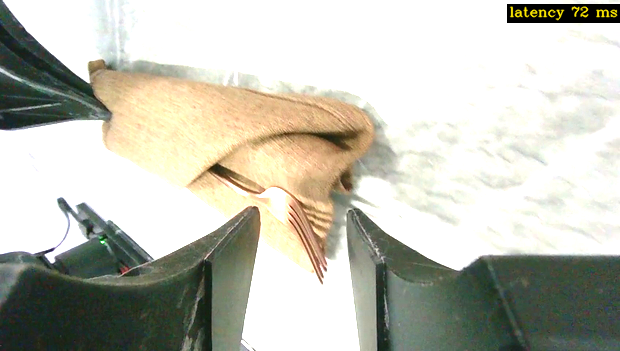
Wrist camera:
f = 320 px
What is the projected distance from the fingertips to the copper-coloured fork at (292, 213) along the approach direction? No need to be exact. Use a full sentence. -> Along the tool axis, the copper-coloured fork at (292, 213) sits beyond the tool tip by 14 millimeters.
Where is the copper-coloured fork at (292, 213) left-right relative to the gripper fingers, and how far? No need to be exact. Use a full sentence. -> With respect to the gripper tips, the lateral displacement of the copper-coloured fork at (292, 213) is 7 millimeters to the left.
